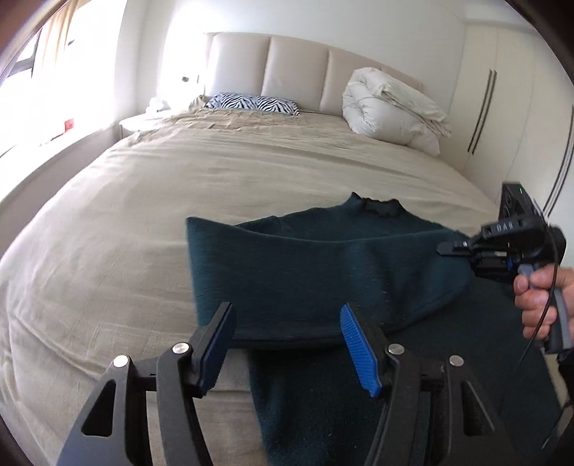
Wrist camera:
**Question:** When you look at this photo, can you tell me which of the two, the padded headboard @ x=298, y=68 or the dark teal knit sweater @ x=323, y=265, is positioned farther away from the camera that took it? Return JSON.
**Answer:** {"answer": "padded headboard"}

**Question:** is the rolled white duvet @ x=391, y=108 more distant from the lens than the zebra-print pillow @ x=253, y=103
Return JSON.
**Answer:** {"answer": false}

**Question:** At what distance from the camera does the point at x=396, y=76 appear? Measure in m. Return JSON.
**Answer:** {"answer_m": 1.274}

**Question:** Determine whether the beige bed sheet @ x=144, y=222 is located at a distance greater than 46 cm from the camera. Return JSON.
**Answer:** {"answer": false}

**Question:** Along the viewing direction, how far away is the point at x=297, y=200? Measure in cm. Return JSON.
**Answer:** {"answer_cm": 35.6}

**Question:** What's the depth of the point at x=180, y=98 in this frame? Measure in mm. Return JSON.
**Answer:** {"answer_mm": 1491}

